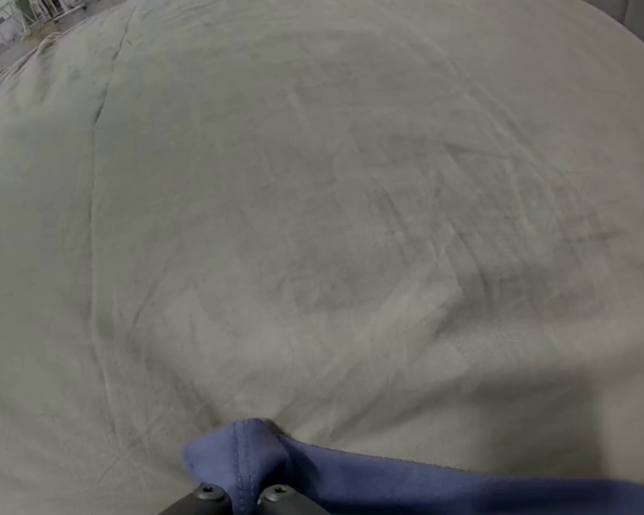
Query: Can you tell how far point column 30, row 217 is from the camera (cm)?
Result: Roughly 13.5 cm.
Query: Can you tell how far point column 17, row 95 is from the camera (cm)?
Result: Roughly 25.2 cm.
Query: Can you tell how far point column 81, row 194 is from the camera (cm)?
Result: Roughly 14.0 cm.
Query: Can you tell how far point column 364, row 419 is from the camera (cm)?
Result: Roughly 9.6 cm.
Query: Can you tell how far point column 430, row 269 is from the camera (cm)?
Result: Roughly 11.4 cm.
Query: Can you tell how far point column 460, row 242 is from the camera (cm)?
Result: Roughly 12.1 cm.
